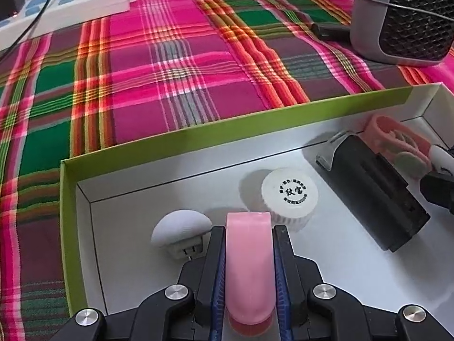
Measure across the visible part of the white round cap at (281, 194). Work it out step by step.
Actual size ≈ 2.5 cm
Endpoints: (261, 188), (315, 206)
Size in the image = √((315 - 261)² + (206 - 188)²) = 57 px
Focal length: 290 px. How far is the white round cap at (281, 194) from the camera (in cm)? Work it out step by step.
Depth = focal length × actual size / size in the image = 290 × 2.5 / 57 = 12.7 cm
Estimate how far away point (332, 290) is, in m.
0.079
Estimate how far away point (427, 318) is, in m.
0.061
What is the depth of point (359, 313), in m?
0.068
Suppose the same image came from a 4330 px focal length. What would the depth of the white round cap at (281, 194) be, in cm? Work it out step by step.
Depth = focal length × actual size / size in the image = 4330 × 2.5 / 57 = 189.9 cm
